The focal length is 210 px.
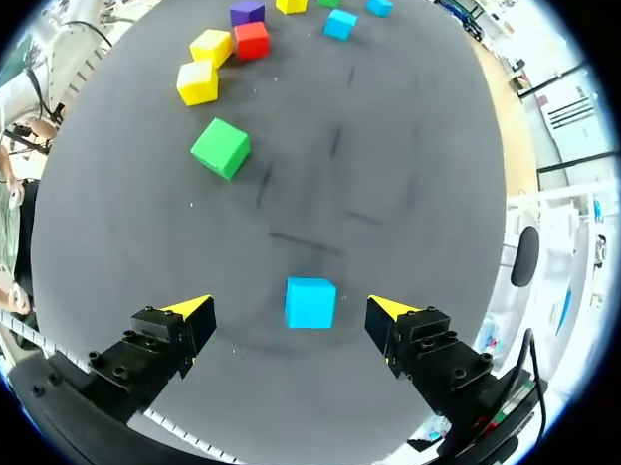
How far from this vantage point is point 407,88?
18.1cm

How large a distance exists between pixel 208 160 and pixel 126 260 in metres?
0.123

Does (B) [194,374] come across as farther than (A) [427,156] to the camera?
No

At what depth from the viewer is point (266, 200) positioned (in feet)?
0.510

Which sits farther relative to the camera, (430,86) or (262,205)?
(430,86)

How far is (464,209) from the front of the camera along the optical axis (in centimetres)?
19.3

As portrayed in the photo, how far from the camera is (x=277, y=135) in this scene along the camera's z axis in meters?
0.157

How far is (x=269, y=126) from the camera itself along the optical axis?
0.156 metres

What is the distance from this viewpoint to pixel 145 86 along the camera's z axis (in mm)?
131

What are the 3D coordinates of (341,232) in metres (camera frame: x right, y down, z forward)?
(0.025, 0.000, 0.166)

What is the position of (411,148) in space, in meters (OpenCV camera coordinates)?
(0.101, -0.082, 0.179)

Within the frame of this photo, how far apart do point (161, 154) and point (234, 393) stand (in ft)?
0.767

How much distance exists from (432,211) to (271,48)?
0.778 ft

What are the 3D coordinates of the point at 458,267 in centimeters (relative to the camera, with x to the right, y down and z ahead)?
(16.6, 4.1, 19.1)

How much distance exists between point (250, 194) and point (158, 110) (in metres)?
0.132

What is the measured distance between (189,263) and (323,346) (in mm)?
132

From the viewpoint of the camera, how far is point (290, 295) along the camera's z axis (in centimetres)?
13.3

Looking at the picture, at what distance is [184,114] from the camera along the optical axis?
0.142 m

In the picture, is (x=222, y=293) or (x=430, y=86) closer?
(x=222, y=293)

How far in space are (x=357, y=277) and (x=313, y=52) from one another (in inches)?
9.11

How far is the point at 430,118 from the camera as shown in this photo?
0.186 m
